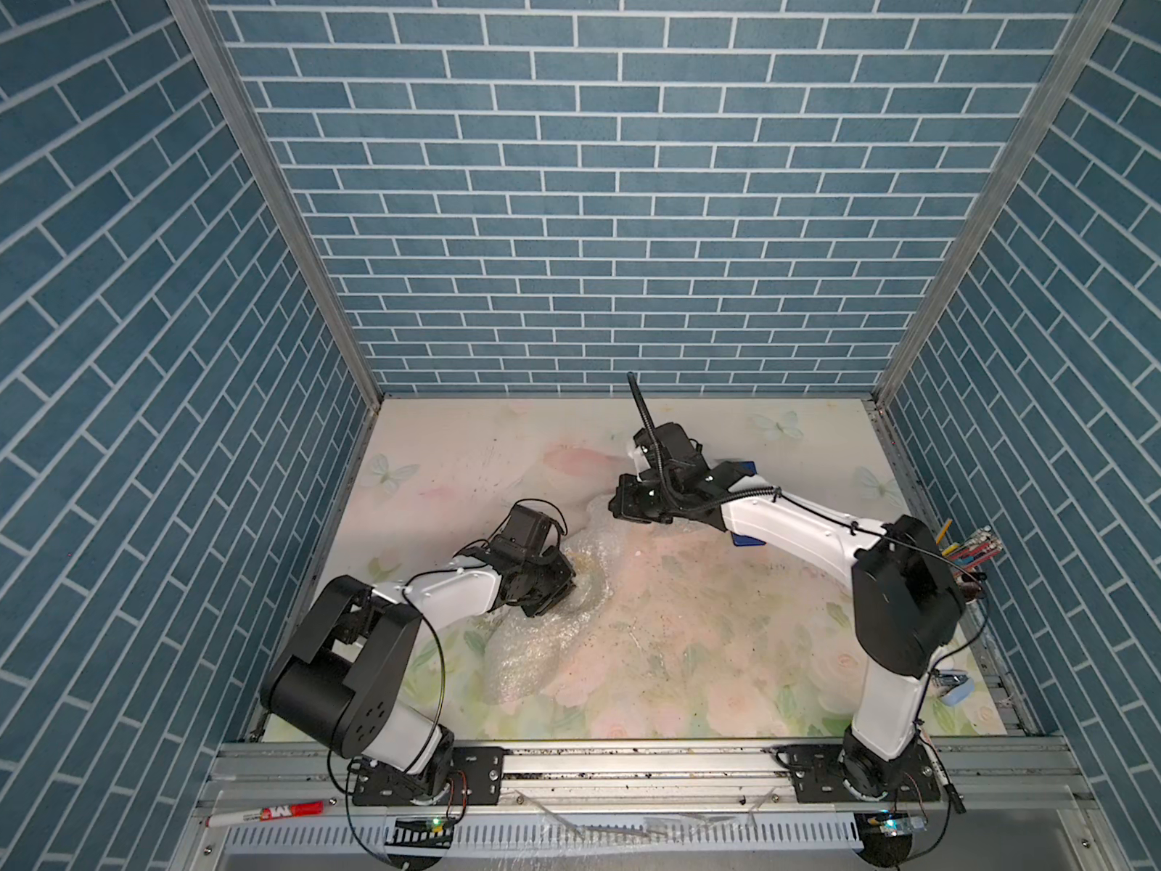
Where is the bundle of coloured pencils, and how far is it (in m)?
(984, 544), 0.798 m
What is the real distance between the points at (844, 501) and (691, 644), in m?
0.43
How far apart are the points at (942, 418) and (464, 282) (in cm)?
98.2
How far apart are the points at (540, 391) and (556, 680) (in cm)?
66.2
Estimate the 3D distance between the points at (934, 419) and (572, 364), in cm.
76.9
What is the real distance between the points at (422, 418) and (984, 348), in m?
1.12
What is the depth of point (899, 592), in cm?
49.3
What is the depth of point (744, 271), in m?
1.02
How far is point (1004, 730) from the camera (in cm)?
80.4
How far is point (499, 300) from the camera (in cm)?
107.6
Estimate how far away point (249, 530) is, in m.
0.84
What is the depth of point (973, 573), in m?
0.83
